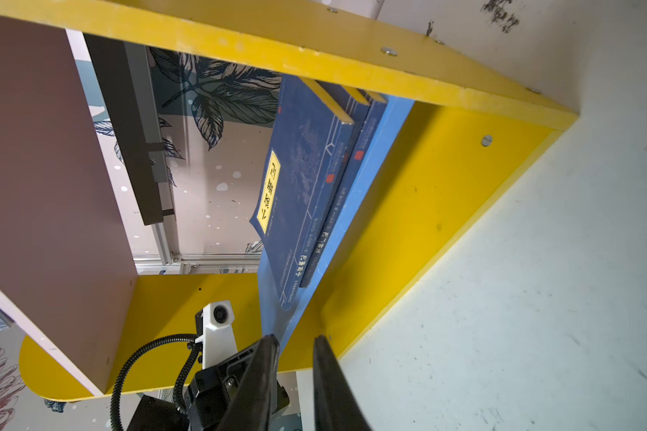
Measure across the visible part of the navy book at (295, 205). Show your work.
Actual span ≈ 19.6 cm
Endpoints: (276, 291), (323, 88)
Apparent span = √((323 - 276)² + (291 - 88)²) = 208 px
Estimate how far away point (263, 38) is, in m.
0.111
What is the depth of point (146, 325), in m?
0.471
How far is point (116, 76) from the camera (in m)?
0.297
